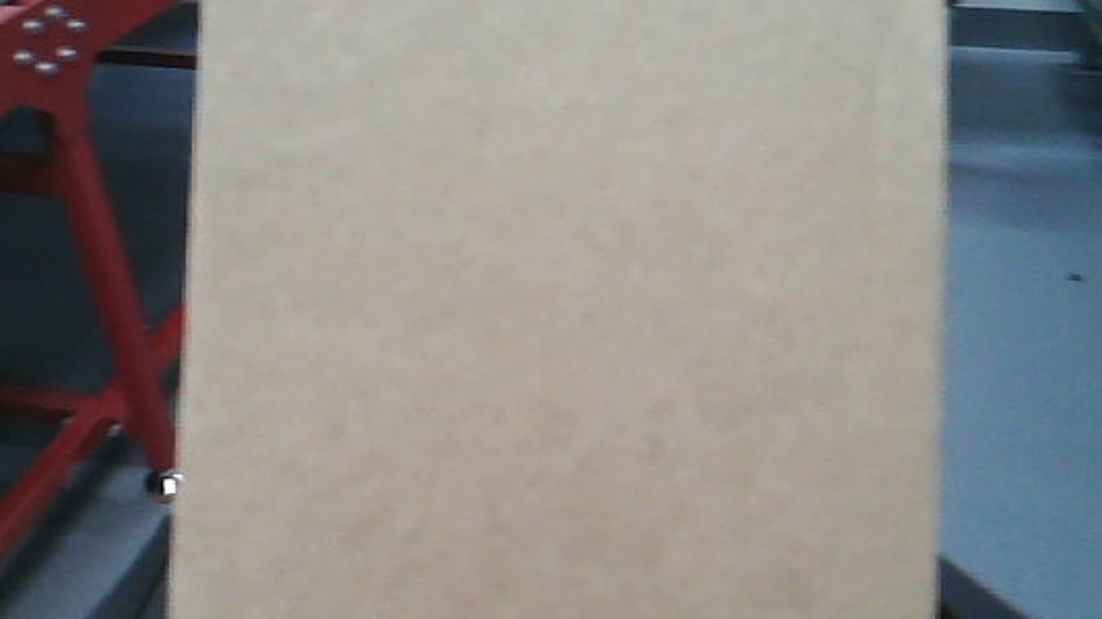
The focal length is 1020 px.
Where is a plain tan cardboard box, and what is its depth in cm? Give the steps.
Location: (558, 337)
Edges: (186, 334), (940, 334)
Apparent span = 940 - 186 = 754 px
Real span ≈ 5.3 cm
Depth = focal length * real span / apparent span = 1020 * 5.3 / 754 = 7.2 cm
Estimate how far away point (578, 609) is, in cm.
6.8
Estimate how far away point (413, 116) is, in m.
0.069
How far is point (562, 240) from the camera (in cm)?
6.9
